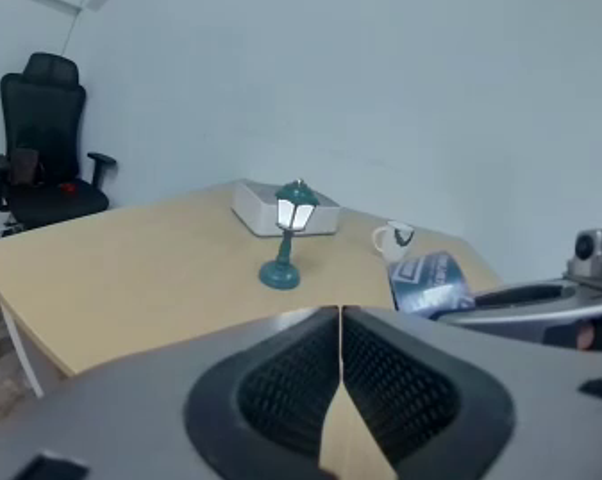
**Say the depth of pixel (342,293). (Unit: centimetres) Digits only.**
51.5

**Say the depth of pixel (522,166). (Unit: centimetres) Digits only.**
85.6

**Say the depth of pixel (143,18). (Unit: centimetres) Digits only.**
104.8

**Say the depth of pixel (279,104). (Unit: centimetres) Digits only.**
102.7

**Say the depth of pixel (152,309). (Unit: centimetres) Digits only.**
36.2

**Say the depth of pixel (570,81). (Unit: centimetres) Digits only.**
66.5

